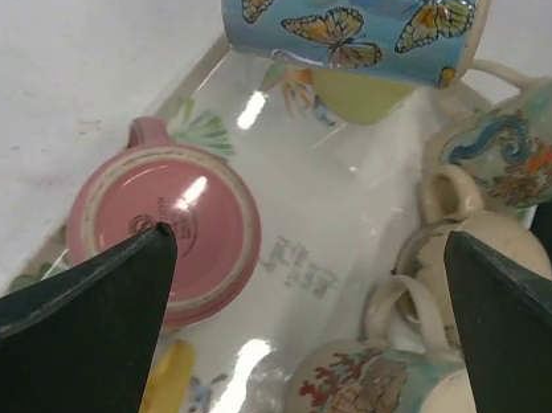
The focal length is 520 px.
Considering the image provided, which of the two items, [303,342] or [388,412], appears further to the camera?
[303,342]

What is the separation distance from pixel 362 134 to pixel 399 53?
7.90 inches

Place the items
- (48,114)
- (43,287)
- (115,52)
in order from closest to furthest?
(43,287) < (48,114) < (115,52)

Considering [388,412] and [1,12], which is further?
[1,12]

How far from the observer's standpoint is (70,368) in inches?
3.82

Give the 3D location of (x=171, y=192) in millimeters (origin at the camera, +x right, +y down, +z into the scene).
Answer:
(-47, -7, 243)

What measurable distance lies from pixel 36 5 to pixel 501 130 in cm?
33.8

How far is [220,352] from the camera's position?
34.8cm

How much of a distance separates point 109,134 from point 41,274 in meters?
0.101

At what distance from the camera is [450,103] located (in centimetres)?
46.5

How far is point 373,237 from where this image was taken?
404 millimetres

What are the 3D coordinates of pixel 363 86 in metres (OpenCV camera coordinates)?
(0.066, -0.091, 0.386)

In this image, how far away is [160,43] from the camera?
39.3 cm

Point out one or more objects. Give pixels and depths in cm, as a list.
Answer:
- upside-down pink mug (211,236): 24.2 cm

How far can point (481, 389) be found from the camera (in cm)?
11.3

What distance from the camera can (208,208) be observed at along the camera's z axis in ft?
0.804

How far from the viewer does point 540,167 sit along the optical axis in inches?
13.20

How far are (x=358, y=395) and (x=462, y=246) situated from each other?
0.595 feet
